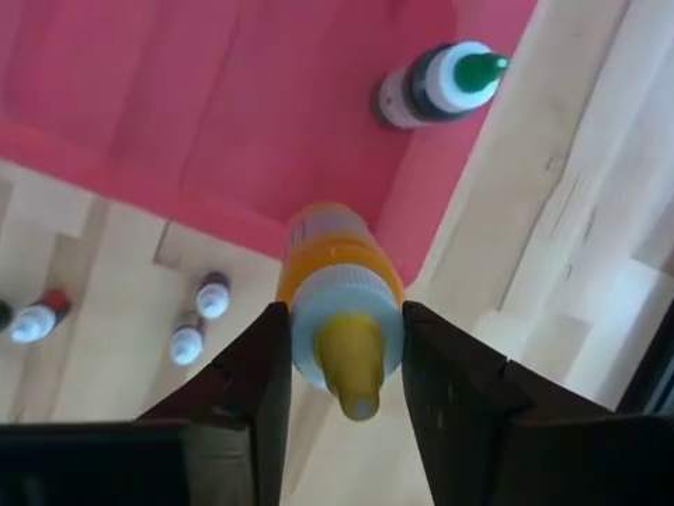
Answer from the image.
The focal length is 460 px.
### After rotating the image 360 degrees, is the yellow cap at (x=348, y=336) on the left or right of the green cap at (x=479, y=69)?
left

### After a quarter turn to the right, which edge would the green cap at (x=479, y=69) be closer to, the bottom or top?
bottom

### Would the camera flash's light be stronger by the time it reached the yellow cap at (x=348, y=336) than at the green cap at (x=479, y=69)?
yes

### With two side-by-side cameras at this spot, which would have the bigger pixel offset between views: the yellow cap at (x=348, y=336) or the green cap at (x=479, y=69)?
the yellow cap

